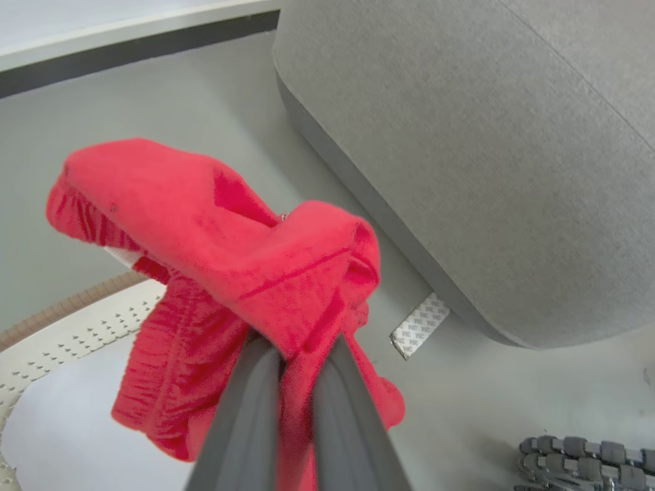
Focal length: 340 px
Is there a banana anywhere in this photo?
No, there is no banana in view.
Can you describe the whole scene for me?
A gripper's grey fingers are holding a bunched-up piece of red fabric with gathered edges. Below it on the left is a pale round-edged basket or container with small holes, and a large grey upholstered piece fills the upper right. A small patterned silvery-white strip and part of something dark and chunky, like a track or wheel, are also visible.
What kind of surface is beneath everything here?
It is a smooth, plain grey floor.
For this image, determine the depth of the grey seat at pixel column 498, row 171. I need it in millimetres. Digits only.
329
